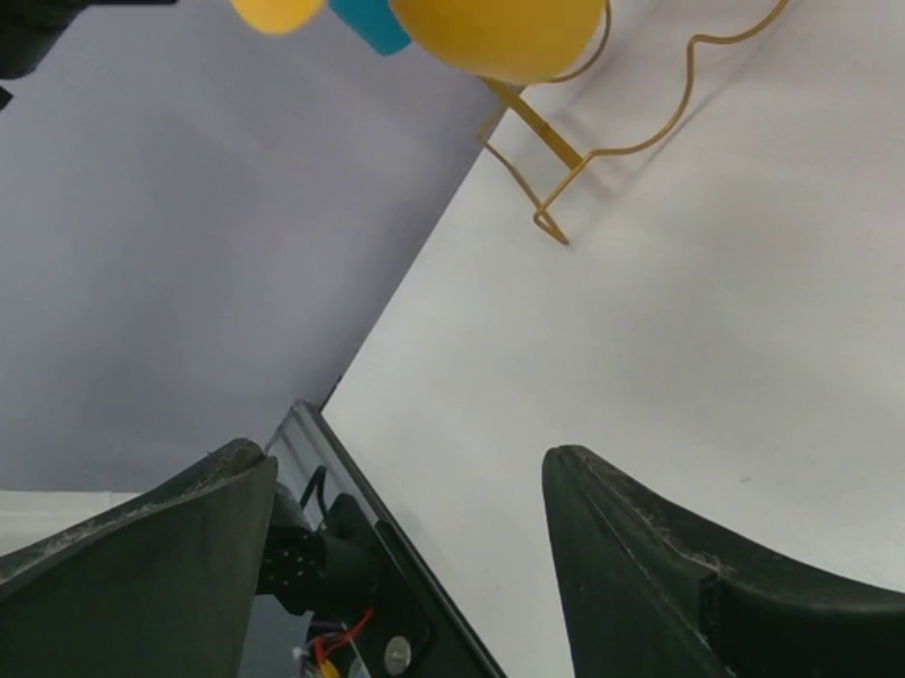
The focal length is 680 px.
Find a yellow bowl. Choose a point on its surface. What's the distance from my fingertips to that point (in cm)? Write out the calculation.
Where the fingertips would meet: at (406, 460), depth ~ 14.9 cm
Yellow bowl: at (514, 40), depth ~ 31.5 cm
Ahead = object depth - fingertip depth = 31.5 - 14.9 = 16.6 cm
Right of the fingertips ~ 4.7 cm
Down from the fingertips ~ -17.4 cm
Straight-line distance = sqrt(ahead**2 + right**2 + down**2) = sqrt(16.6**2 + 4.7**2 + (-17.4)**2) = 24.5 cm
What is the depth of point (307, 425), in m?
0.776
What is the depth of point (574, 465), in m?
0.128
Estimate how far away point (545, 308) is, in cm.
56.1
